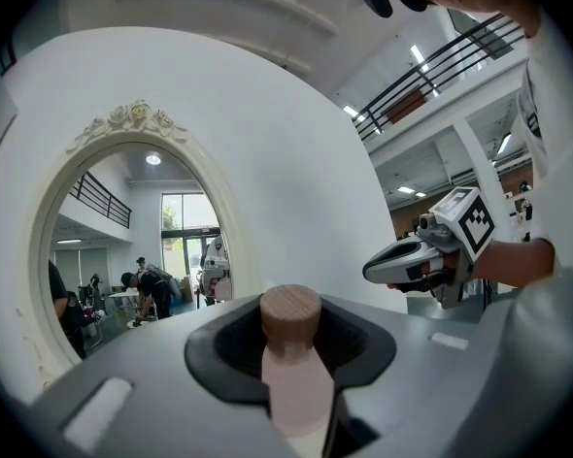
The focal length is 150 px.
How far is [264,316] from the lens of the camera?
0.270 ft

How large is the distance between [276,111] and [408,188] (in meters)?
5.440

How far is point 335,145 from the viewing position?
0.583 metres

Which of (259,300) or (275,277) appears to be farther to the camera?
(275,277)

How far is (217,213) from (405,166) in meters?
4.094

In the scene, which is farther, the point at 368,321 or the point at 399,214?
the point at 399,214

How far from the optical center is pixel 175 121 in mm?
218

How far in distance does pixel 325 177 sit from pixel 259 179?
0.250 m

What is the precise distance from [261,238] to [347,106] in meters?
5.656

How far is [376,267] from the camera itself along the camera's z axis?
7.05 inches

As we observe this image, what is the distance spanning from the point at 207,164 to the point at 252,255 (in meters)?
0.196

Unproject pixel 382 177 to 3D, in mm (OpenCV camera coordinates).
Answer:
(2356, -1279, 3127)

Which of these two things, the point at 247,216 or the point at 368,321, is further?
the point at 247,216

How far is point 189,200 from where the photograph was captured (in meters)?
0.253

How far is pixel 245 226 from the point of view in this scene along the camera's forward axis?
0.876 ft

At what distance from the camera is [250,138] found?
1.207 feet

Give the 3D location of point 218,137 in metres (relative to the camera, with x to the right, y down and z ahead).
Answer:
(-0.176, -0.237, 0.321)

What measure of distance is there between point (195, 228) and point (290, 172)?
29.6 cm

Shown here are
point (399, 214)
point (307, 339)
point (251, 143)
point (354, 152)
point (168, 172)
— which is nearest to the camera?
point (307, 339)

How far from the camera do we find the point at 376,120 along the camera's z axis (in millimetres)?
2214

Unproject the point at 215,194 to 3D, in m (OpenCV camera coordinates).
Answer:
(-0.131, -0.063, 0.249)

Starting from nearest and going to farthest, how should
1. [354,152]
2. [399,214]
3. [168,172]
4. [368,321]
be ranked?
[368,321]
[168,172]
[354,152]
[399,214]

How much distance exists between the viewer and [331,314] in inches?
3.12
